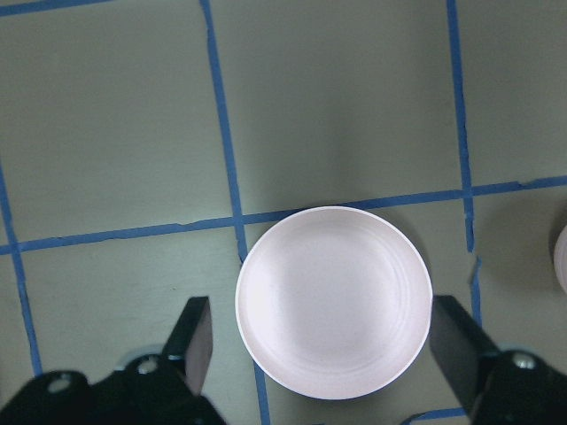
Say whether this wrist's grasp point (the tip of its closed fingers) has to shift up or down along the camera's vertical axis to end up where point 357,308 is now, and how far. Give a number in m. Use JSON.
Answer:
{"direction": "down", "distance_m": 0.065}

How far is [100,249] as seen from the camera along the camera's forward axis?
0.44 metres

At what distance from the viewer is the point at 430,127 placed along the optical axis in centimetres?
42.5

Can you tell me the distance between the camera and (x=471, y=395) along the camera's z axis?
11.6 centimetres

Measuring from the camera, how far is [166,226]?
1.429 ft

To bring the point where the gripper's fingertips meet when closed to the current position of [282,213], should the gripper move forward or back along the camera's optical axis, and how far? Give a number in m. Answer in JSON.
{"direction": "forward", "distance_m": 0.275}

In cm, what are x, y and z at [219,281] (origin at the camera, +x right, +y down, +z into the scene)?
(-7.6, 7.5, 44.2)

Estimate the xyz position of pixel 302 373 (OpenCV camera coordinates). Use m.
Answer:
(0.012, 0.171, 0.435)

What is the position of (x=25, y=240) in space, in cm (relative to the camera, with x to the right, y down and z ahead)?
(-28.0, 3.1, 43.6)

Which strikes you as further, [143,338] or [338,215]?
[143,338]

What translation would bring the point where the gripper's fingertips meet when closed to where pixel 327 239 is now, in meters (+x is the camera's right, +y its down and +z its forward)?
(0.027, -0.009, 0.272)

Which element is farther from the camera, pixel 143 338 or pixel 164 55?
pixel 143 338

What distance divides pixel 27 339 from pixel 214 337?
0.665ft

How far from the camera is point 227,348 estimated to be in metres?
0.45

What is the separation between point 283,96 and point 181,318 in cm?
32.9

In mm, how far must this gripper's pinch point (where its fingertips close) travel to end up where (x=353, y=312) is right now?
295

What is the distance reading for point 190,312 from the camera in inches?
5.33

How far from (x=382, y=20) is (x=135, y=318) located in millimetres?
402

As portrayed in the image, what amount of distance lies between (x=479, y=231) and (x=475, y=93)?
0.469 feet

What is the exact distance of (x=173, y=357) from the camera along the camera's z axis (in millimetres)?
112

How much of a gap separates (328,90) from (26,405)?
383 mm

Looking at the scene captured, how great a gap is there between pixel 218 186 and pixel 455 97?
0.26m

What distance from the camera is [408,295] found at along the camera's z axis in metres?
0.43

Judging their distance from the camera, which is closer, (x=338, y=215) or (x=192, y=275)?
(x=338, y=215)

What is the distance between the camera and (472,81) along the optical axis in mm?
421
